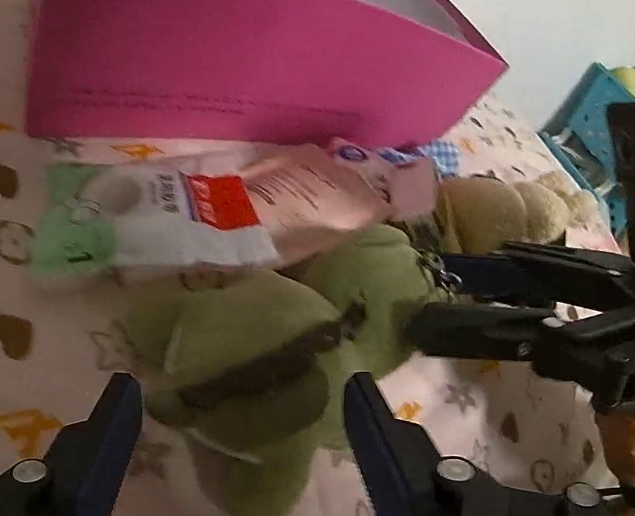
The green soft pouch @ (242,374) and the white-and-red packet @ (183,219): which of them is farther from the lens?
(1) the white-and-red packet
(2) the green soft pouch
1
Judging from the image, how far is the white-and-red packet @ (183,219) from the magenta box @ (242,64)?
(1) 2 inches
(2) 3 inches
2
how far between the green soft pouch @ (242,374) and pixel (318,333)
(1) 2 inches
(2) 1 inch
2
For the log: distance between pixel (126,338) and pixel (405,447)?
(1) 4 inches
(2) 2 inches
1
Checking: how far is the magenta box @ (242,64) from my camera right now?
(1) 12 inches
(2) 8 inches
2
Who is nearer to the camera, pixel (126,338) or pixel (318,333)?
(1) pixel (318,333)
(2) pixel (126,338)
1
